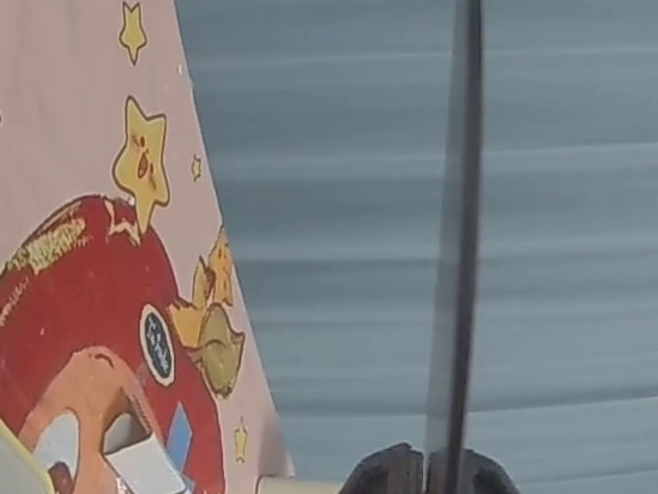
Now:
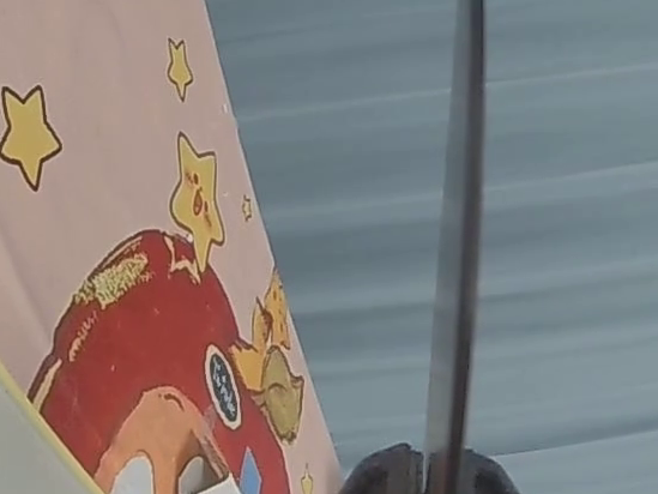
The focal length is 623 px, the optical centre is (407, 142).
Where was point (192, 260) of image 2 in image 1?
[133, 223]
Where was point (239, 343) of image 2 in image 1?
[177, 302]
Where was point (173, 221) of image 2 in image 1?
[115, 185]
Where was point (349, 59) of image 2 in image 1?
[321, 15]
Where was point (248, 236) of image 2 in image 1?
[195, 195]
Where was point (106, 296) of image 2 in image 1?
[39, 262]
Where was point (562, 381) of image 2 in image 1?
[508, 348]
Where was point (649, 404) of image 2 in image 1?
[591, 378]
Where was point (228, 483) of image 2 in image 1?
[156, 438]
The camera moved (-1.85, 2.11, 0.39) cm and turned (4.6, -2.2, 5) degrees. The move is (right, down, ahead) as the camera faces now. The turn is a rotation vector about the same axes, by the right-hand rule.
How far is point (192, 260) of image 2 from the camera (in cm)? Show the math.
Same point in image 1: (133, 223)
Lens distortion: too large to triangulate
Depth by eye ≈ 34.7 cm
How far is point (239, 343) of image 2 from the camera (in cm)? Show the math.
Same point in image 1: (177, 302)
Lens distortion: too large to triangulate
Depth by eye ≈ 40.5 cm
